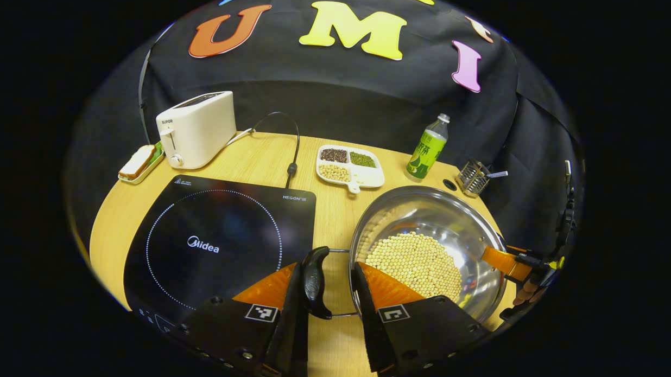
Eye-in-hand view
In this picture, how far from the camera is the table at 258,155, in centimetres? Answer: 37.3
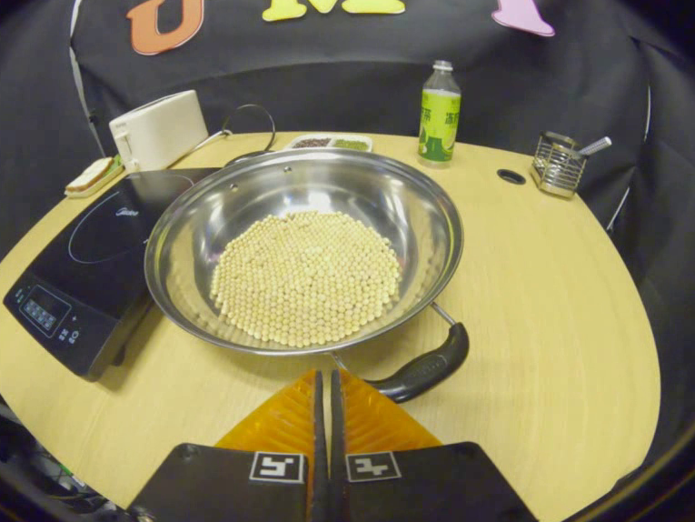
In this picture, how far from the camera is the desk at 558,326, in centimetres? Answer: 22.3
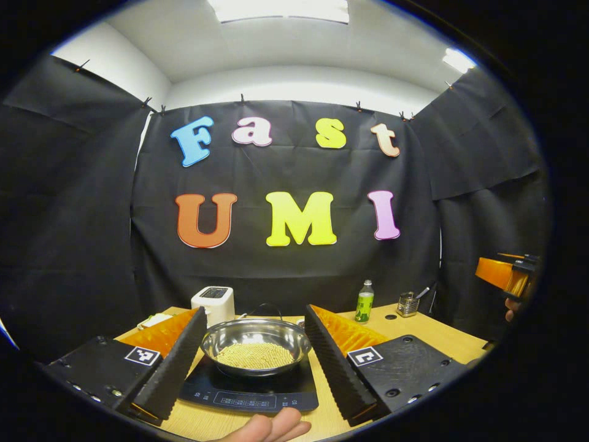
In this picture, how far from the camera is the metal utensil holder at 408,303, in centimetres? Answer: 62.5
